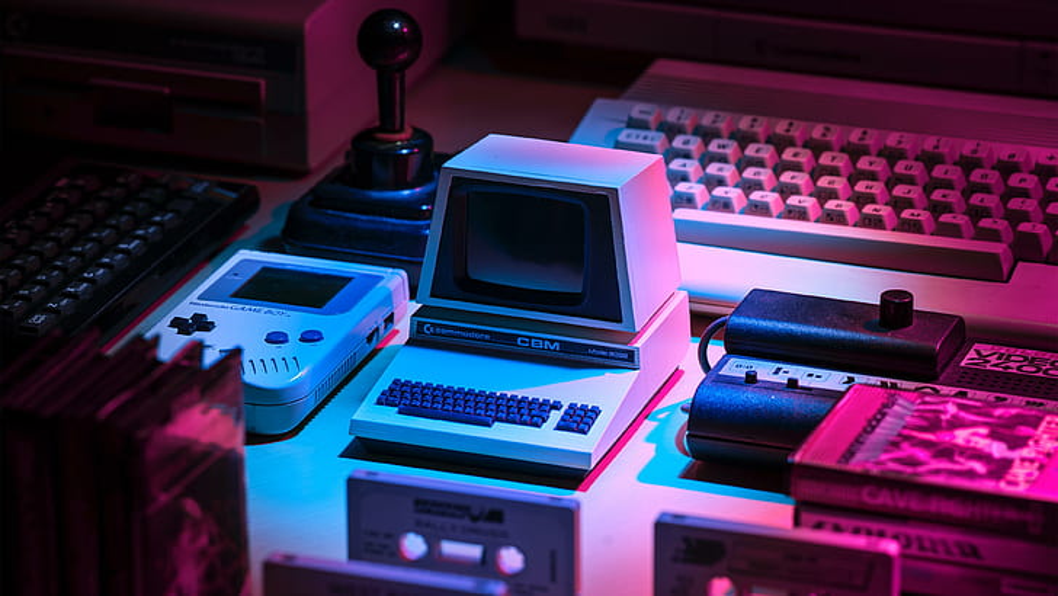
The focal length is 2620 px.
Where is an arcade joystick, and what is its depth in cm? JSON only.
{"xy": [375, 169], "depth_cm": 141.8}
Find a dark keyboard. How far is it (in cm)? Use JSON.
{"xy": [483, 406], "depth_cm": 123.6}
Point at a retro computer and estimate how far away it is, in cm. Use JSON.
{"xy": [535, 310], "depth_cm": 127.1}
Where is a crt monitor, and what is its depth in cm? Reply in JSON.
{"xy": [552, 234], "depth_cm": 126.2}
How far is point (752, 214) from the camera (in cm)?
141.5
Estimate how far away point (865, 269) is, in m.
1.375
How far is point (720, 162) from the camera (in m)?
1.462
